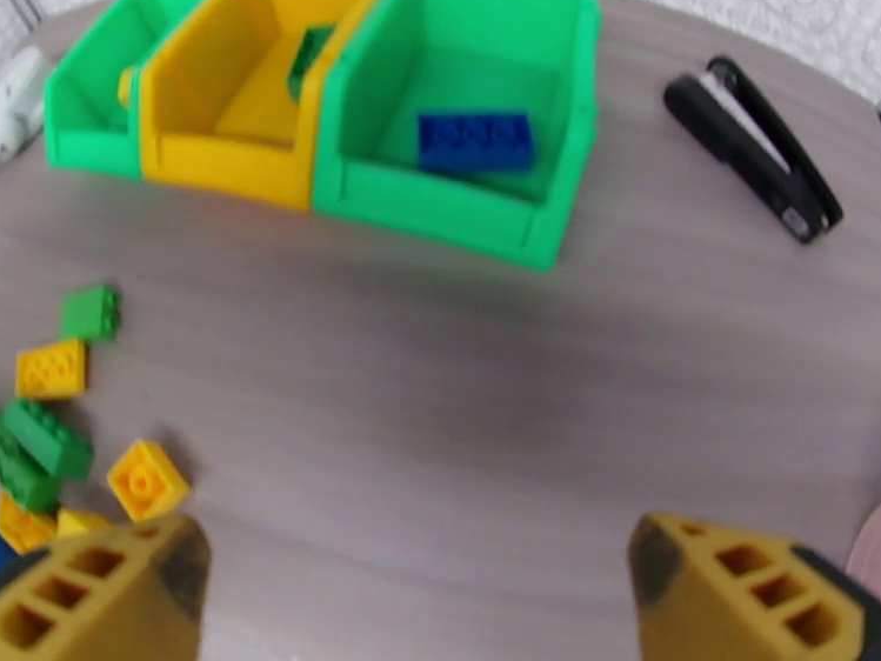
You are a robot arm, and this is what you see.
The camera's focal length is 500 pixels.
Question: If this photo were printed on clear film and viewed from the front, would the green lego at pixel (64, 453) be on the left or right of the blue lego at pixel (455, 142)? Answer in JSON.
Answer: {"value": "left"}

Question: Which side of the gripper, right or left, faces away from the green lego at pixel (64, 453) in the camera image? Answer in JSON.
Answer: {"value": "right"}

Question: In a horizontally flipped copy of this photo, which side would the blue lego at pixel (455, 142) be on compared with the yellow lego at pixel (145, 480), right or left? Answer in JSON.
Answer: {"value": "left"}

